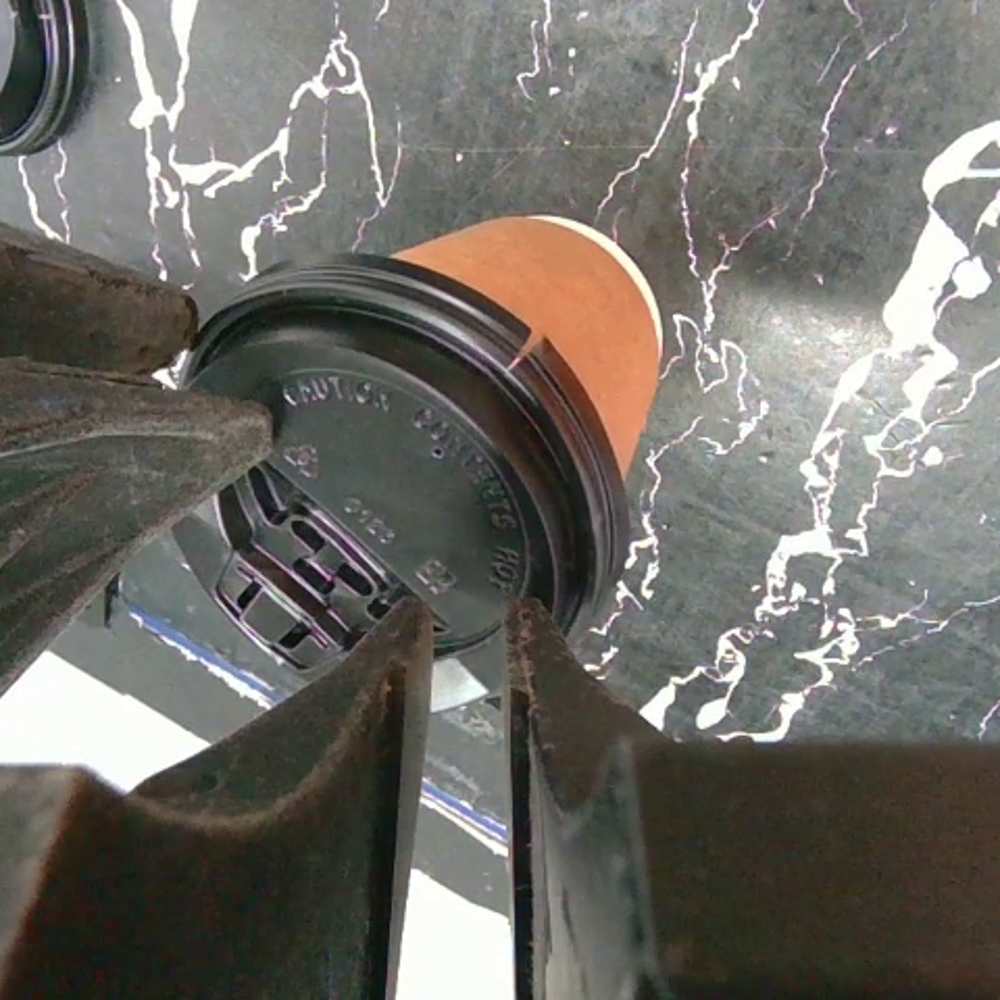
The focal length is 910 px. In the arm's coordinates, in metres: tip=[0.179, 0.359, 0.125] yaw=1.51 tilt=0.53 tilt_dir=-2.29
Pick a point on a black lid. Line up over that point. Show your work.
Black lid: at (436, 490)
Going straight down, the gripper lands at: (482, 587)
Gap right in the picture ≈ -0.007 m
Gap up in the picture ≈ 0.018 m
Picture right, in the arm's axes = (cos(yaw), sin(yaw)) = (cos(1.51), sin(1.51)) = (0.061, 0.998)
Picture up, in the arm's axes = (-sin(yaw), cos(yaw)) = (-0.998, 0.061)
Move = gap right × picture right + gap up × picture up = -0.007 × (0.061, 0.998) + 0.018 × (-0.998, 0.061) = (-0.018, -0.006) m
Goal = tip + move = (0.179, 0.359) + (-0.018, -0.006) = (0.161, 0.353) m
Length of the move = √((-0.018)² + (-0.006)²) = 0.019 m
Lined up to begin with (within 0.02 m)? 0.019 < 0.02, so yes
